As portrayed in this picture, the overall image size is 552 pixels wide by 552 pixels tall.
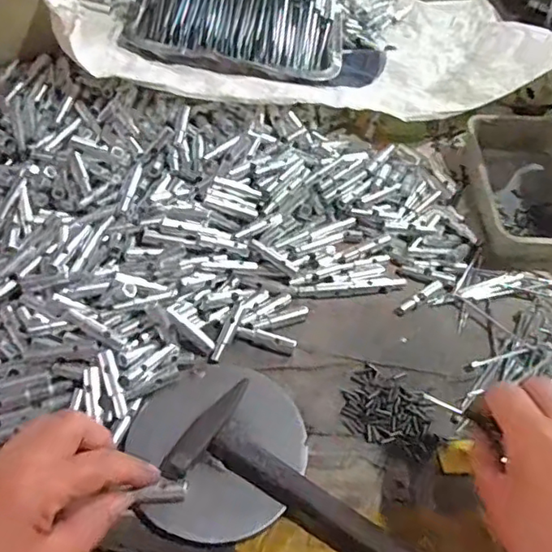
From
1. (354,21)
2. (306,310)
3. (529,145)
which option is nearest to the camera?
(306,310)

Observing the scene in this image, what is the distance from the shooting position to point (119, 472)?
357 millimetres

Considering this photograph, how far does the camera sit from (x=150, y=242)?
0.497 m

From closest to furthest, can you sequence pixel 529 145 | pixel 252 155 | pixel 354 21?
1. pixel 252 155
2. pixel 529 145
3. pixel 354 21

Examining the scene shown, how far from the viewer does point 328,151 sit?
0.588 meters

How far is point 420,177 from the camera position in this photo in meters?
0.603

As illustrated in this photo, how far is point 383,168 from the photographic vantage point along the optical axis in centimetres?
58.7

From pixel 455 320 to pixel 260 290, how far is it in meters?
0.178

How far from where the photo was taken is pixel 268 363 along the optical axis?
0.474m

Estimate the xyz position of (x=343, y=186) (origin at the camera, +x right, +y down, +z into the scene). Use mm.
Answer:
(67, -89, 558)

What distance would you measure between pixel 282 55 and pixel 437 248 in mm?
318

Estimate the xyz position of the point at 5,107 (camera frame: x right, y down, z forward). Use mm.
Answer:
(-290, -181, 606)

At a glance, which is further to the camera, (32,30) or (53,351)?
(32,30)

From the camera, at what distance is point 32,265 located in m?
0.481

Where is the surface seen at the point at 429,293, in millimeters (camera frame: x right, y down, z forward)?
(142, 16, 527)

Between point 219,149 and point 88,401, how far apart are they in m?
0.275

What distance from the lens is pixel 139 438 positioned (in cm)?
41.9

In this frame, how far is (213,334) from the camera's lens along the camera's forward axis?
492 millimetres

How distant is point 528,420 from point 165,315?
268mm

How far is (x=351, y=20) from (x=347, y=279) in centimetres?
46.5

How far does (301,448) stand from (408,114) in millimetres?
394

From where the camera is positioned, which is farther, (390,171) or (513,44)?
(513,44)

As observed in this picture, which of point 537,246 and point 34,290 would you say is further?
point 537,246
